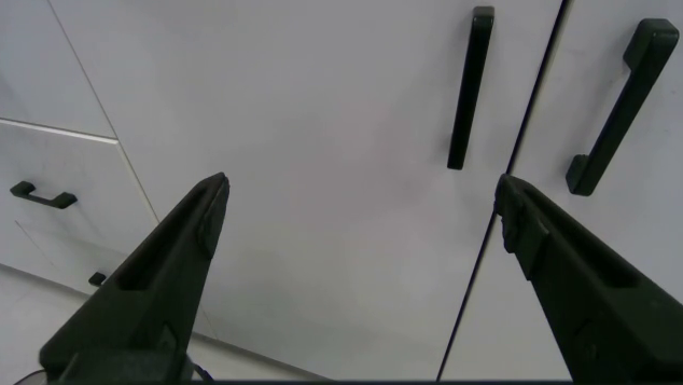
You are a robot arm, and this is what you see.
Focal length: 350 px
Need depth of the surface at (409, 164) from the camera. Use m. Number only.
=> 0.275
I need to know: is the surface at (581, 100) over 0.087 m from the camera?
=> Yes.
Which has the larger distance to the camera, the surface at (314, 175) or the surface at (71, 248)?
=> surface at (71, 248)
Is the surface at (162, 126) nearer the camera than the surface at (331, 329) is?
=> Yes.
I'd like the distance from the camera to the surface at (195, 95). Use m. Number only.
=> 0.301
